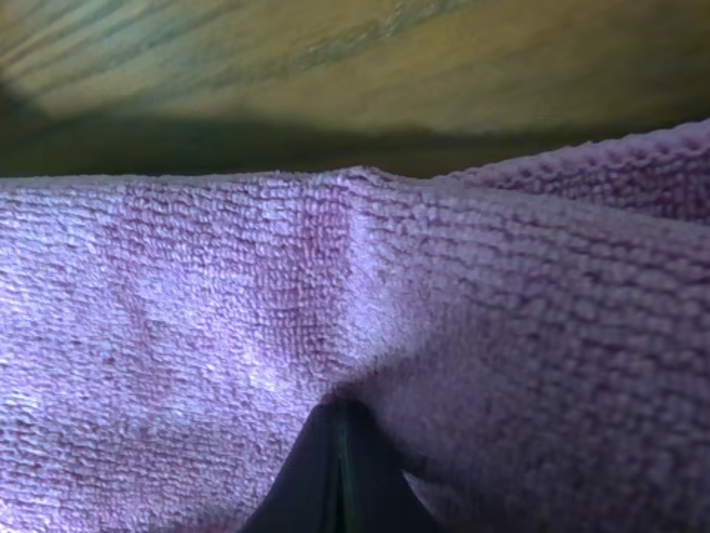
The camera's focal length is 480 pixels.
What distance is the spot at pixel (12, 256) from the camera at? Close to 10.9 centimeters.
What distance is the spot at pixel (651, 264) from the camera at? Close to 6.2 centimeters.
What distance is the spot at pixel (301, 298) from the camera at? Close to 9.1 centimeters.
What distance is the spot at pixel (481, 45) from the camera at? Close to 7.6 centimeters.
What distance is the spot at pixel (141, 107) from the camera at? Close to 12.1 centimeters.
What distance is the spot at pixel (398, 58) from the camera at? Close to 8.4 centimeters.
